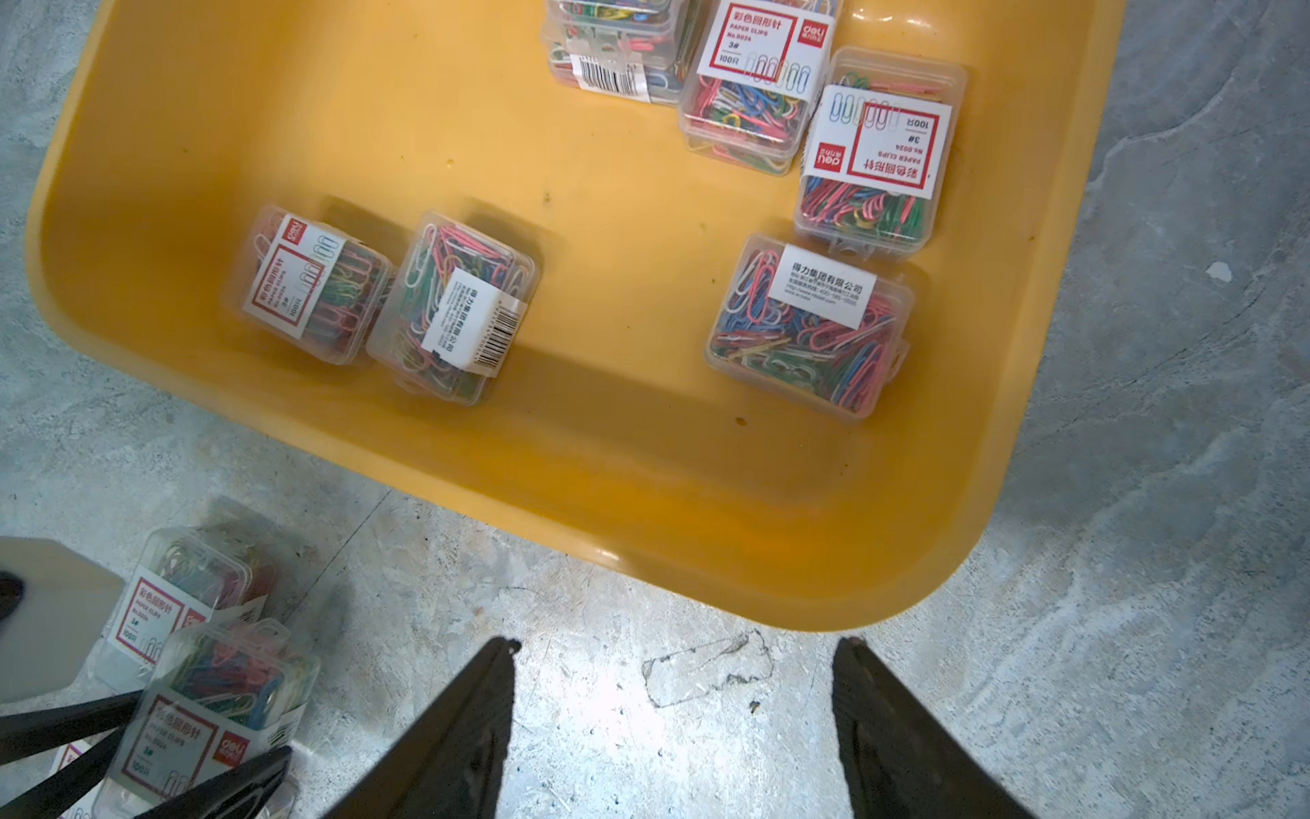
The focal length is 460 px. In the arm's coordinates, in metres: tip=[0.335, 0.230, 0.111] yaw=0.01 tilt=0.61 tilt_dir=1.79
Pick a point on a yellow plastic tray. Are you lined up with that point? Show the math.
Yellow plastic tray: at (361, 115)
Spot straight below the gripper: (703, 566)
Error right in the image ≈ -0.176 m
Error up in the image ≈ 0.208 m
Image right, in the arm's axes = (cos(yaw), sin(yaw)) = (cos(0.01), sin(0.01)) = (1.000, 0.010)
Image up, in the arm's axes = (-sin(yaw), cos(yaw)) = (-0.010, 1.000)
Move = error right × image right + error up × image up = -0.176 × (1.000, 0.010) + 0.208 × (-0.010, 1.000) = (-0.178, 0.206) m
Goal = tip + move = (0.335, 0.230) + (-0.178, 0.206) = (0.157, 0.436) m
Distance to move = √((-0.178)² + 0.206²) = 0.272 m
Lined up (within 0.02 m)? 0.272 ≥ 0.02, so no
